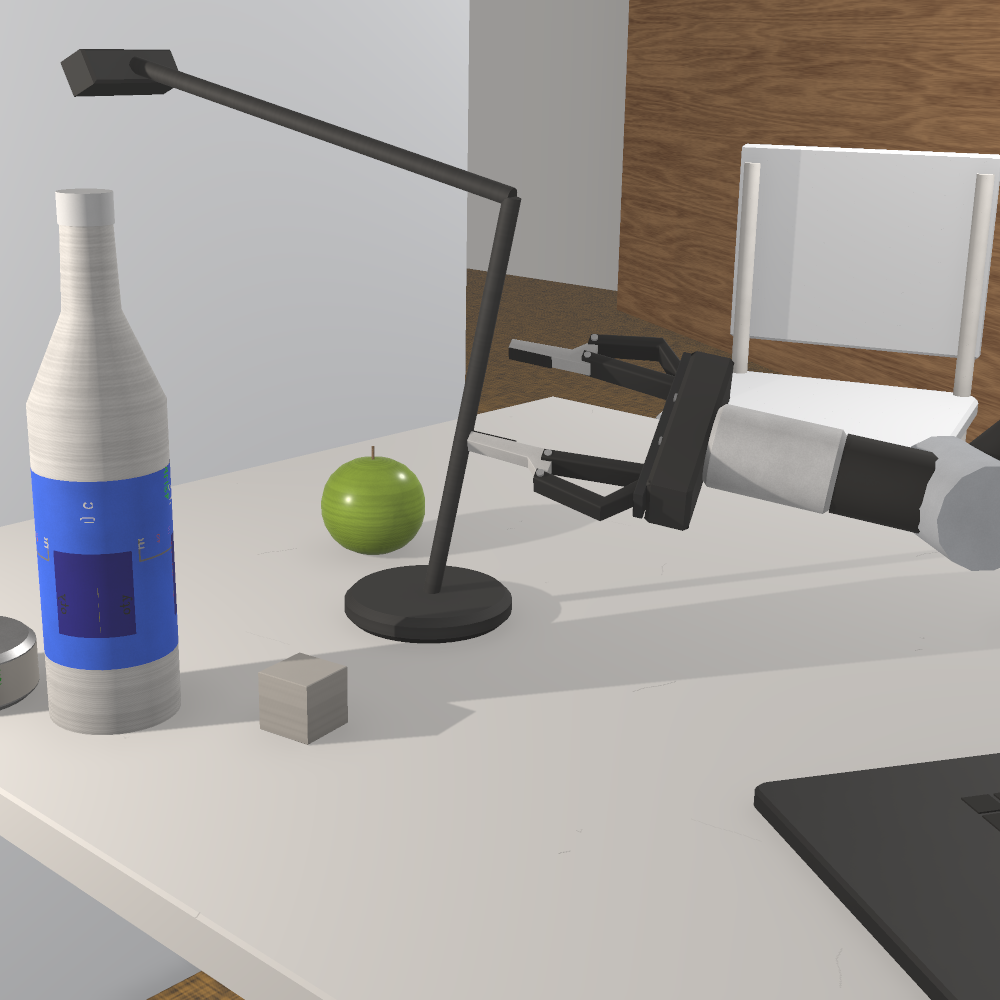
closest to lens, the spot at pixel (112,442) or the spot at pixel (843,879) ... spot at pixel (843,879)
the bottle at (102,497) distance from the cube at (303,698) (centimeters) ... 15.6
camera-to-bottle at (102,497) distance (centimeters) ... 81.5
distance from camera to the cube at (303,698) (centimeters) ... 84.0
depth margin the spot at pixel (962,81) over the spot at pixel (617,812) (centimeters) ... 312.9
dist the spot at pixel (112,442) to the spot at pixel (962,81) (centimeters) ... 356.6
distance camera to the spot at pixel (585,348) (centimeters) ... 91.7
